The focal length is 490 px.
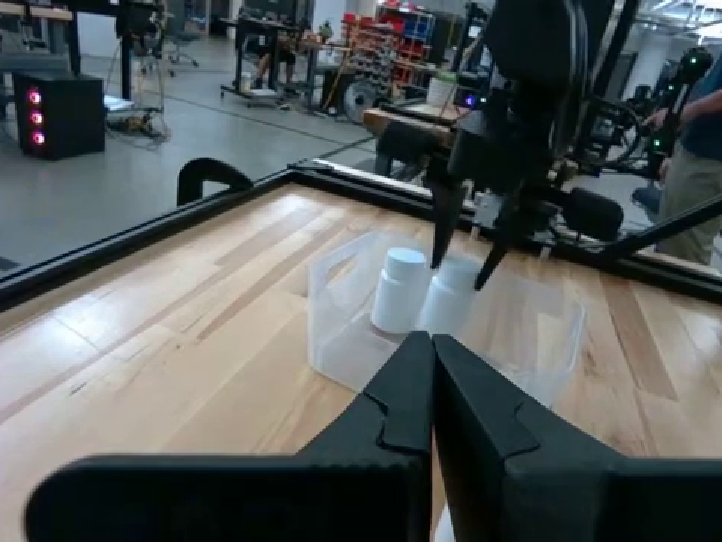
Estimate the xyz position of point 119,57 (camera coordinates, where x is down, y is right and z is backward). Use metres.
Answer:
(-1.833, -2.073, -4.310)

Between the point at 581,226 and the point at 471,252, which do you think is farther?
the point at 471,252

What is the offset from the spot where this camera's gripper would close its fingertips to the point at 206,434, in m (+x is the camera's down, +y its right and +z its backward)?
(0.084, -0.115, -0.207)

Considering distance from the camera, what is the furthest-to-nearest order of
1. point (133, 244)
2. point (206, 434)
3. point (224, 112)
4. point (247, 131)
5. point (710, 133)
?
1. point (224, 112)
2. point (247, 131)
3. point (710, 133)
4. point (133, 244)
5. point (206, 434)

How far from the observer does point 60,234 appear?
2.375 meters

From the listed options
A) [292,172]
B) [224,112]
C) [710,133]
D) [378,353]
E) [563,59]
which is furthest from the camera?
[224,112]

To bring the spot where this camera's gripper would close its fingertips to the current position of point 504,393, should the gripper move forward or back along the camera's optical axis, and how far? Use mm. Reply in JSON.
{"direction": "back", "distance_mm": 34}

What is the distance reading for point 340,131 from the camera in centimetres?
491.2

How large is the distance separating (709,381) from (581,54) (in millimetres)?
384

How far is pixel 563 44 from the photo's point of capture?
0.262m

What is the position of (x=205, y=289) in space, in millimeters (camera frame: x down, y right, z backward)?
(18, -147, -473)

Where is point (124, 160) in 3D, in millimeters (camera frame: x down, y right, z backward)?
(-774, -1655, -3508)

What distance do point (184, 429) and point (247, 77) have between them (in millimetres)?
5550

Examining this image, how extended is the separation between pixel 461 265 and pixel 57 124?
3562 mm

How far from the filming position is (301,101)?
524.0 centimetres

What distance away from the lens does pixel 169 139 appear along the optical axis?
13.639 ft

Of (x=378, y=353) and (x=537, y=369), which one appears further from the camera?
(x=537, y=369)

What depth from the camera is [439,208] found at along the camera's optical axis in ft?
1.256

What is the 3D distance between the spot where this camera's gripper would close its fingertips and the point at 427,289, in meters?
0.327

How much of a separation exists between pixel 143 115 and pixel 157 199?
4.960 ft

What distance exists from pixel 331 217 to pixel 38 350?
1.376 ft

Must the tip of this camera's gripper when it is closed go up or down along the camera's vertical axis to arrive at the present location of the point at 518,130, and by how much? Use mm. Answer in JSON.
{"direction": "up", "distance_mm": 113}

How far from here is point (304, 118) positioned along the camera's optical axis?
198.07 inches

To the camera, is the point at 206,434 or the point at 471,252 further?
the point at 471,252

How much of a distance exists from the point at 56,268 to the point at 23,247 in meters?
2.139

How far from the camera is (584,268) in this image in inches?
27.78

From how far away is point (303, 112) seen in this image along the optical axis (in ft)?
16.878
